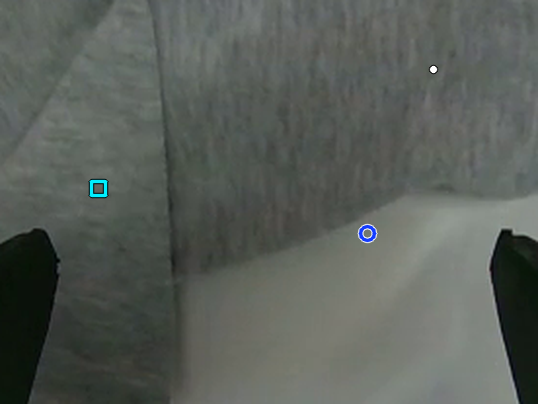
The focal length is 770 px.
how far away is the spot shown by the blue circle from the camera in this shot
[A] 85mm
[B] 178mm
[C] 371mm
B
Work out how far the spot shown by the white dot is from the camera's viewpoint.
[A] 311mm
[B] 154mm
B
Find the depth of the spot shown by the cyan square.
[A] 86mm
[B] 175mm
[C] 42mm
B
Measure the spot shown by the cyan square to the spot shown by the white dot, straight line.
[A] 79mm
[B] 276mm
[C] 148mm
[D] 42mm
A
